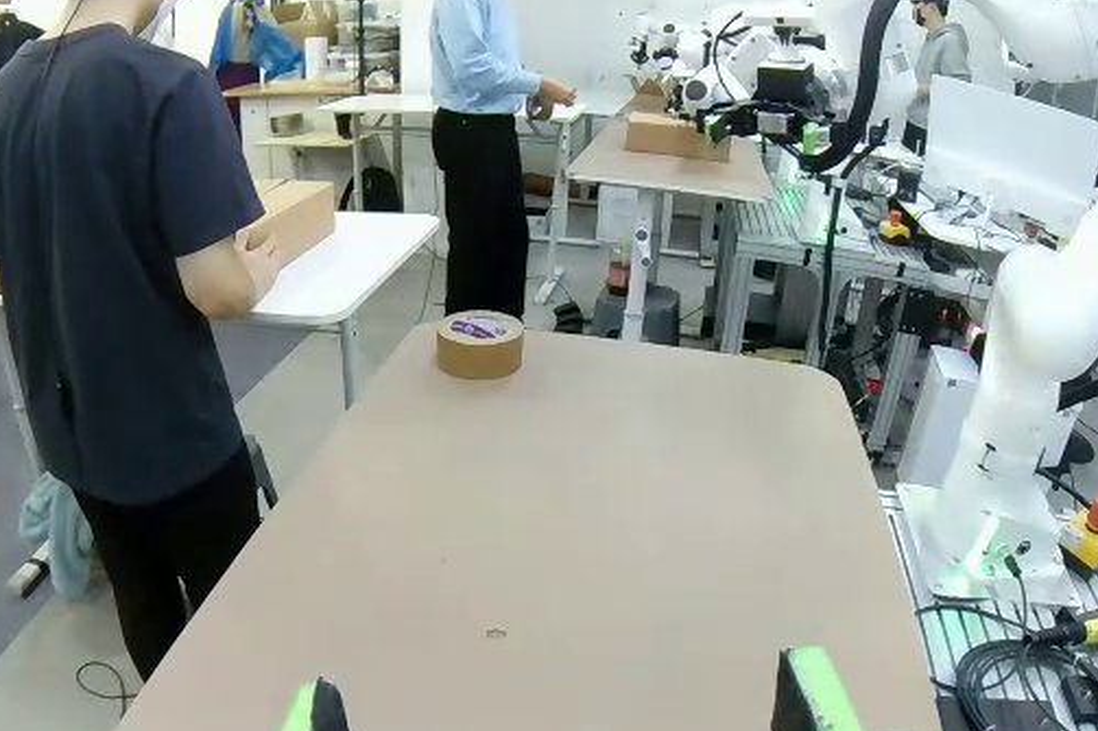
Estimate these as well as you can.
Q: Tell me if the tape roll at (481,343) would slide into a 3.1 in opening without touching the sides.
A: no
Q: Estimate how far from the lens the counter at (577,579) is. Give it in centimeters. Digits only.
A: 66.3
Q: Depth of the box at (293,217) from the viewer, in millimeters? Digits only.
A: 1340
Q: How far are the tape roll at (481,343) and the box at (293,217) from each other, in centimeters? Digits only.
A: 59.9
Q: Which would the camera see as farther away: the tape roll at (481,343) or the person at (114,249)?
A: tape roll
